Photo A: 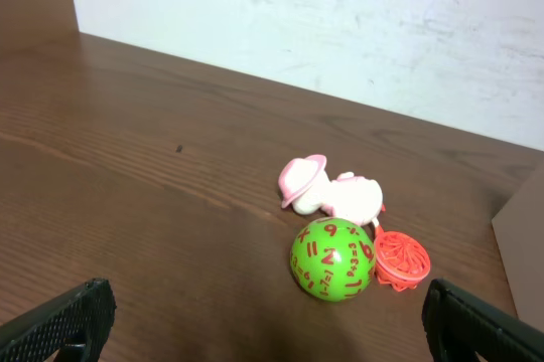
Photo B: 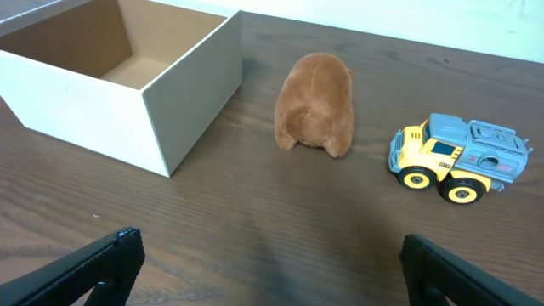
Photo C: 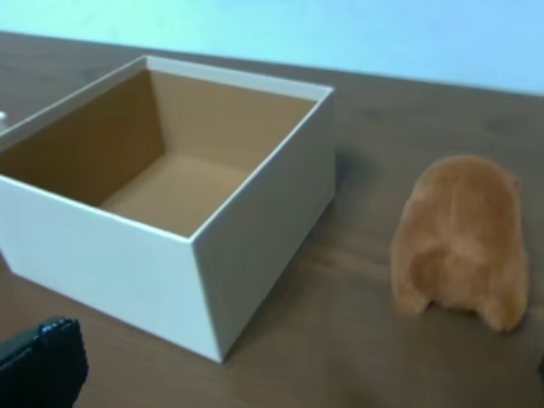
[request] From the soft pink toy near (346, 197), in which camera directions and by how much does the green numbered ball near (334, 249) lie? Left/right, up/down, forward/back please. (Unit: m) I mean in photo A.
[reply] left 0.032, down 0.033 and back 0.088
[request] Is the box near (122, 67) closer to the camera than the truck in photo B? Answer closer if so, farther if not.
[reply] farther
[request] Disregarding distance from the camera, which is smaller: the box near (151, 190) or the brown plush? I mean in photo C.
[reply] brown plush
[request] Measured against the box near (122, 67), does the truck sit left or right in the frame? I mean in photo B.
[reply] right
